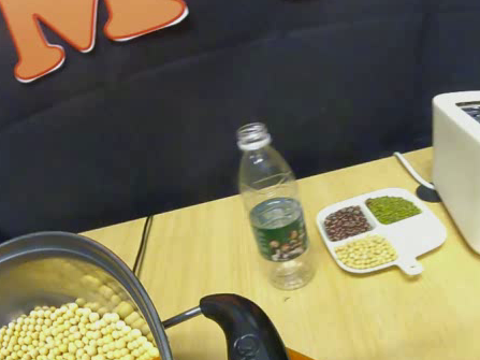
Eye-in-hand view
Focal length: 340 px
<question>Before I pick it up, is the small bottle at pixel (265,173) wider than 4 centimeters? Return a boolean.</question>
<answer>true</answer>
